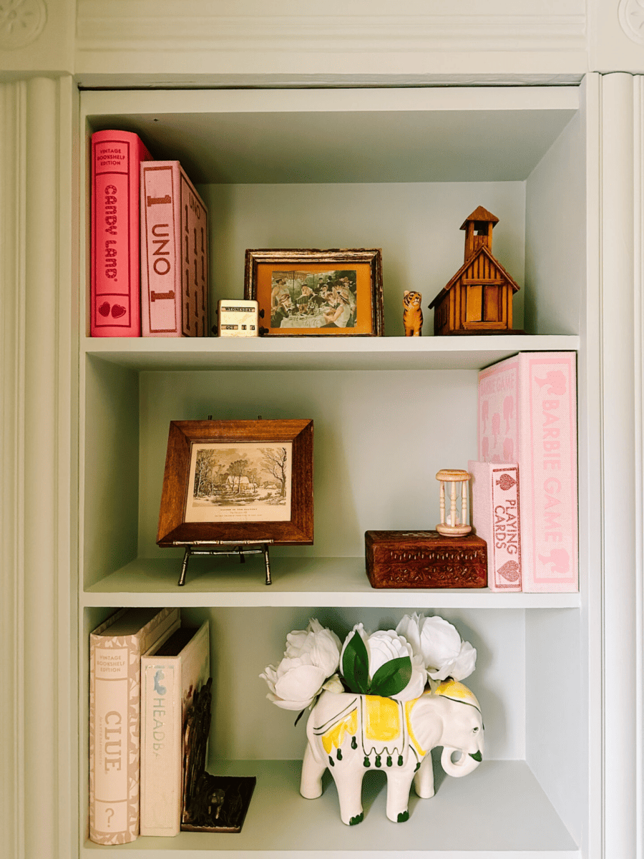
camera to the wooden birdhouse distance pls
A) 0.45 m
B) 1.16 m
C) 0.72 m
B
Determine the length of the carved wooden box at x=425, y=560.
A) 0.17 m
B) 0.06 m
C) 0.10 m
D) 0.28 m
A
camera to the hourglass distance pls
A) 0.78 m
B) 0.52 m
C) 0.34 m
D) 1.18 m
D
